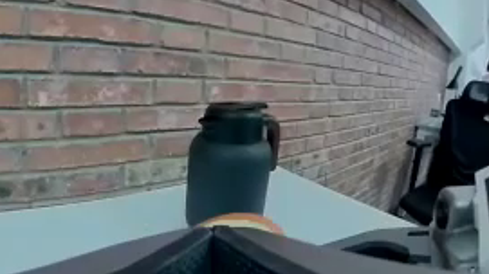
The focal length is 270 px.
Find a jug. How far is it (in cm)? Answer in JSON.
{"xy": [233, 157], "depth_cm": 39.3}
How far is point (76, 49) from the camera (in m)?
0.440
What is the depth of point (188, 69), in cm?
57.7
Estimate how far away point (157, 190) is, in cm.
57.4
